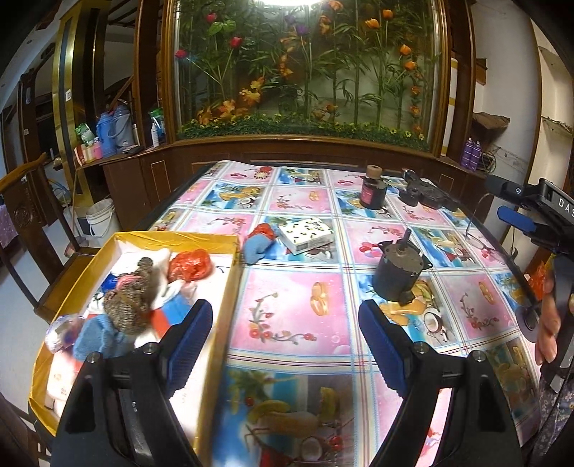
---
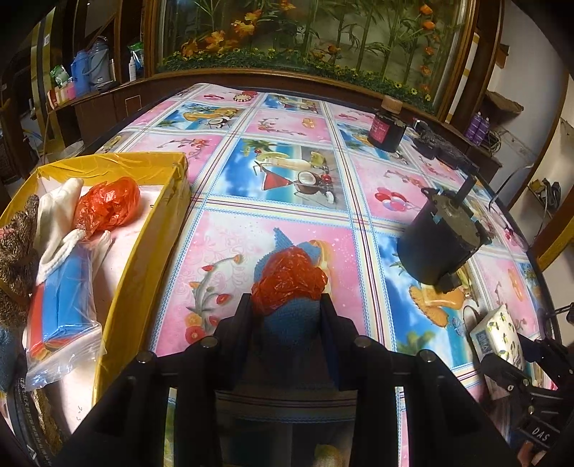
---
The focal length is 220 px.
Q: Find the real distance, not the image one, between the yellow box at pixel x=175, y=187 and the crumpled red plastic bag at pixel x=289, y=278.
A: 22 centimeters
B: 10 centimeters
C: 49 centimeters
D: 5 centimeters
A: B
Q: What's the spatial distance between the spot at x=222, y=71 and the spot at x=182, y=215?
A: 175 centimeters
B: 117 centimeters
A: B
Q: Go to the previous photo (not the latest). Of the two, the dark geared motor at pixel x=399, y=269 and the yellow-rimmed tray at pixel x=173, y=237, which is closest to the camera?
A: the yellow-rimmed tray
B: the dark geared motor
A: B
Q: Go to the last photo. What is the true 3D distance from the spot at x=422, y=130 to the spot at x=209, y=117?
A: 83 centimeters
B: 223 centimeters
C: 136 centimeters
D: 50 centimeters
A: D
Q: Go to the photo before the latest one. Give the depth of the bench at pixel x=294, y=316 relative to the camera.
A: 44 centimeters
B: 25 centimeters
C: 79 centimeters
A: B
